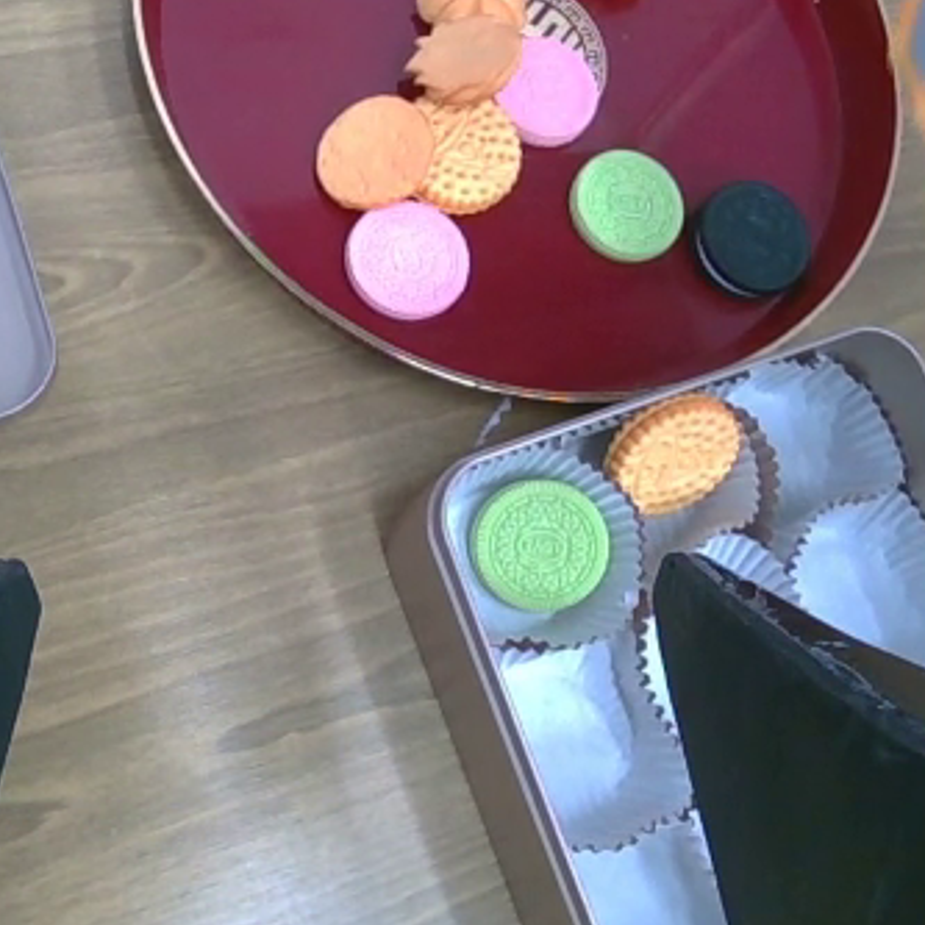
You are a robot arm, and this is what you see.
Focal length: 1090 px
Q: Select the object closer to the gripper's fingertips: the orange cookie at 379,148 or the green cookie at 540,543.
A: The green cookie.
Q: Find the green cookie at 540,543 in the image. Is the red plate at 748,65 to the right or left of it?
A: Right.
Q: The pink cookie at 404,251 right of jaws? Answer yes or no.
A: Yes.
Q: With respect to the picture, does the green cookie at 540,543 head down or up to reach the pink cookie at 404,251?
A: Up.
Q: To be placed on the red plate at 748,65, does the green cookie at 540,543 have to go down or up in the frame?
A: Up.
